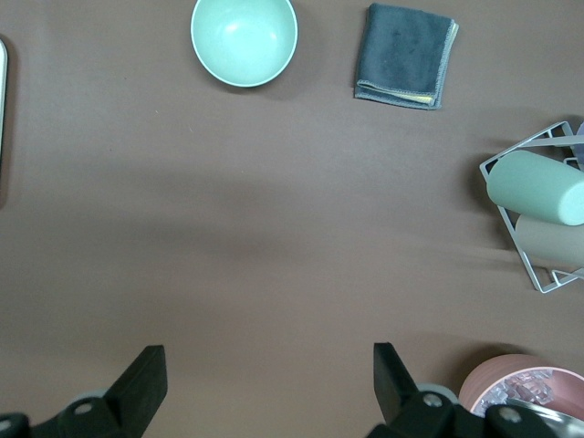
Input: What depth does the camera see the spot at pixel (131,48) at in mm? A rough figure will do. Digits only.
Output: 500
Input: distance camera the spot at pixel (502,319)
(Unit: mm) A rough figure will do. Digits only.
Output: 561
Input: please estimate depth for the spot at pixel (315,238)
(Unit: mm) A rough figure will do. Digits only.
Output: 543
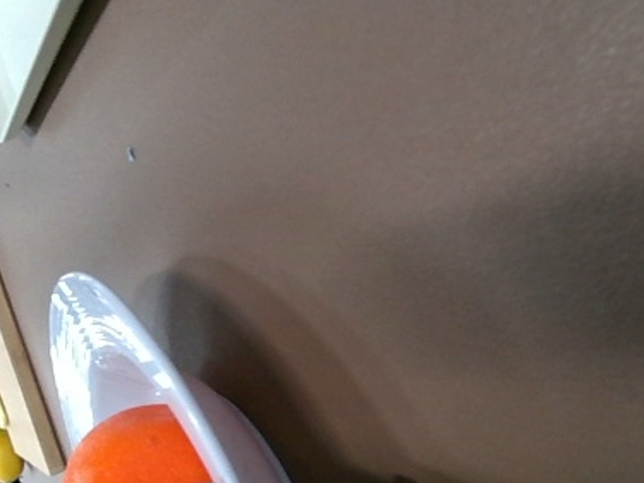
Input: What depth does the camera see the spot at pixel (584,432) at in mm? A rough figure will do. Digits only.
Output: 106
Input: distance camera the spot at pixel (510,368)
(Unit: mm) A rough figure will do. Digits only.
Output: 116
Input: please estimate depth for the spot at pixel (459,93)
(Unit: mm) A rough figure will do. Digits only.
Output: 111
